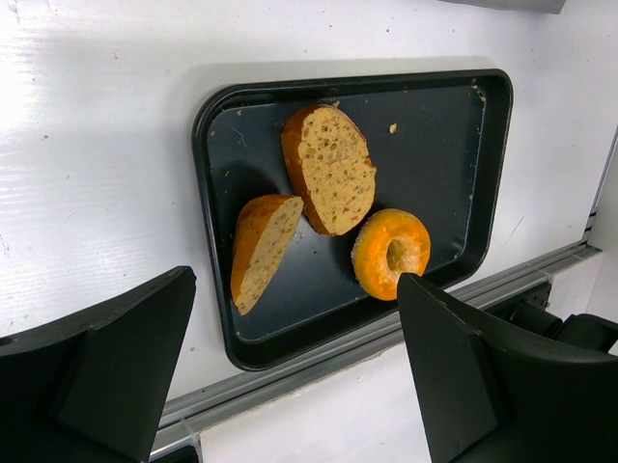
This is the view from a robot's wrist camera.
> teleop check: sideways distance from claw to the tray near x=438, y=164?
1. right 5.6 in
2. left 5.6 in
1
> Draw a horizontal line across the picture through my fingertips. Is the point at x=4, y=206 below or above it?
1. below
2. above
2
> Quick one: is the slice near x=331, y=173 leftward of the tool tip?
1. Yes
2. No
2
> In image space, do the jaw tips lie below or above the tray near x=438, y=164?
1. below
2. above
1
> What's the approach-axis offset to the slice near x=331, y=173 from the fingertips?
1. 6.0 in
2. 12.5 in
1
